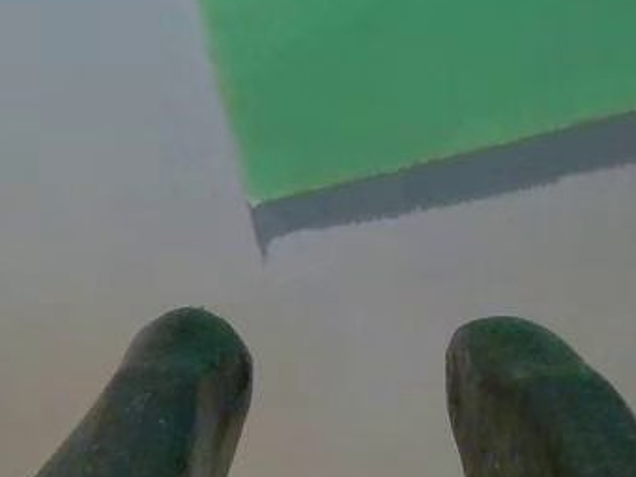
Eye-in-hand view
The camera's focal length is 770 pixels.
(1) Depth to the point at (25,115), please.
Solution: 36.0cm
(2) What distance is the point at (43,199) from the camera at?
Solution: 39.0cm
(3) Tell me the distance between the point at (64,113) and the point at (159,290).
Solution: 12.1cm
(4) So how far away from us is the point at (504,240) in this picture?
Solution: 46.9cm
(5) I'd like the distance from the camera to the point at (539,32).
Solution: 38.4cm
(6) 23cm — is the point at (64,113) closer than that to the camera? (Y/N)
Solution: N
